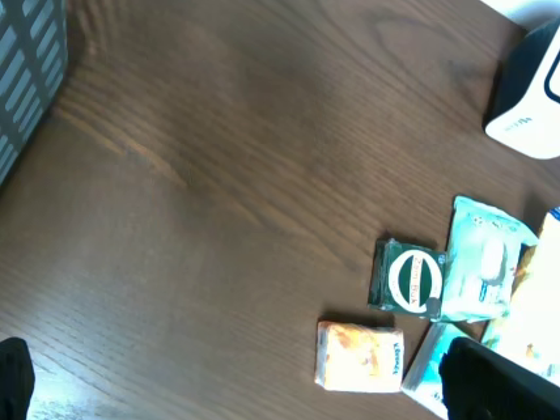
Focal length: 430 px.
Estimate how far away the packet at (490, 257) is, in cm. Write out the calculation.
True span ≈ 11.0 cm
Endpoints: (482, 319), (497, 209)
Apparent span = √((497 - 482)² + (319 - 209)²) = 111 px
Depth = focal length × true span / apparent span = 430 × 11.0 / 111 = 42.6 cm
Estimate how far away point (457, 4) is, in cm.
46.9
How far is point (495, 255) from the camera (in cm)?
40.4
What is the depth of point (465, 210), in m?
0.416
